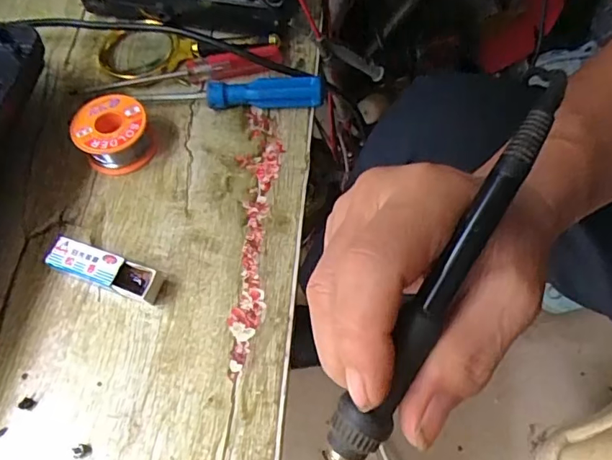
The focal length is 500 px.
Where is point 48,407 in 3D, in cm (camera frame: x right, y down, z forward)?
(-15.4, 10.6, 30.1)

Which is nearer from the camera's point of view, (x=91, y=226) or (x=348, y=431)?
(x=348, y=431)

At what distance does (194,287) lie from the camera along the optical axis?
0.33m

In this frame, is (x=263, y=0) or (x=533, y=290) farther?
(x=263, y=0)

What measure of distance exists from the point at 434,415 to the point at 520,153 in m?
0.10

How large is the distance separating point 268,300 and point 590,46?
85.0 centimetres

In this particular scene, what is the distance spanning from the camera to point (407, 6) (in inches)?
31.06

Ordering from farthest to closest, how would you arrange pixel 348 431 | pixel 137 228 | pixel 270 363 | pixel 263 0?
pixel 263 0, pixel 137 228, pixel 270 363, pixel 348 431

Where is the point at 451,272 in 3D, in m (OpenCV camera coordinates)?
(0.052, 0.015, 0.179)

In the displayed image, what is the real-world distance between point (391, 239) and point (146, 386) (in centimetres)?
20.7

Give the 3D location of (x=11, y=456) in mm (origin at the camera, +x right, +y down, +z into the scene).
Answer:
(-168, 129, 288)

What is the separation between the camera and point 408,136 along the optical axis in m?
0.77

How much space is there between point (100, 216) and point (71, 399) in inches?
4.99

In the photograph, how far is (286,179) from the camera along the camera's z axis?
1.221 feet

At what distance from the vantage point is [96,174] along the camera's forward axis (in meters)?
0.38

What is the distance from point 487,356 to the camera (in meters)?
0.18

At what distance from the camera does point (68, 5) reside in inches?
18.62

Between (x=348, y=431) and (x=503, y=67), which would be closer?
(x=348, y=431)

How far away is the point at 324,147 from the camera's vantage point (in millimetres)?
742

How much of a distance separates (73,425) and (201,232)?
142 millimetres

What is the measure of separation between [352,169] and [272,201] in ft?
1.45

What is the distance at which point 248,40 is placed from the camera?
42.7cm

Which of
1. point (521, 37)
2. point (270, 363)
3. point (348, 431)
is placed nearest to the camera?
point (348, 431)
